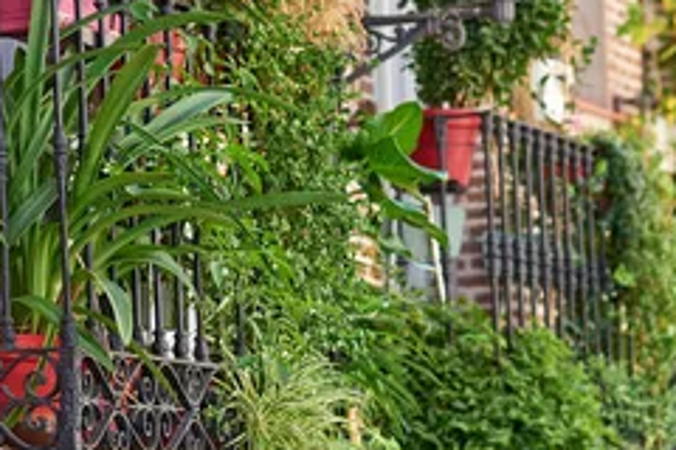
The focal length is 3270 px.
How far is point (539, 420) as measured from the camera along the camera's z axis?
11.2m

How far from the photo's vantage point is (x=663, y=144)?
1533 cm

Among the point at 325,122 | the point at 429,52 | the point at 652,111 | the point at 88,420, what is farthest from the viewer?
the point at 652,111

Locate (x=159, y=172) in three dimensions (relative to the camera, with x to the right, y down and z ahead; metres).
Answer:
(-0.47, -0.14, 8.50)

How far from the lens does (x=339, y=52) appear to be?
1031 cm

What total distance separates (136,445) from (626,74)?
21.9ft

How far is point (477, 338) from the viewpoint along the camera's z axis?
1124 centimetres

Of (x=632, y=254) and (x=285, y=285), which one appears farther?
(x=632, y=254)

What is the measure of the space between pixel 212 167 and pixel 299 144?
93 cm

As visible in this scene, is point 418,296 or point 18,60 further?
point 418,296

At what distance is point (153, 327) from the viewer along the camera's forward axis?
892 centimetres

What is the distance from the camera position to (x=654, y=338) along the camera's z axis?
13040 millimetres

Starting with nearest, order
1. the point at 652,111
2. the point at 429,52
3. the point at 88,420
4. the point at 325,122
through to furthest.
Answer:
the point at 88,420
the point at 325,122
the point at 429,52
the point at 652,111

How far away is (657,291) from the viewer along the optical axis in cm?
1305

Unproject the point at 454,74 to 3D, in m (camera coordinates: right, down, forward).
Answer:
(0.43, -0.56, 12.14)

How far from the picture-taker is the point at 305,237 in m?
10.1

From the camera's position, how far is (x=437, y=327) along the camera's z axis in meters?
11.4

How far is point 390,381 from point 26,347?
2.67 m

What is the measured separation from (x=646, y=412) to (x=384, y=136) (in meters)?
2.80

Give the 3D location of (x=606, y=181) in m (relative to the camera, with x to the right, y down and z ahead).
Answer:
(1.06, -0.17, 13.01)

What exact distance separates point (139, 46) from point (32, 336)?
82 centimetres

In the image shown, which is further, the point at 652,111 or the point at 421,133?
the point at 652,111

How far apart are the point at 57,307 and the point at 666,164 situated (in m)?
6.33
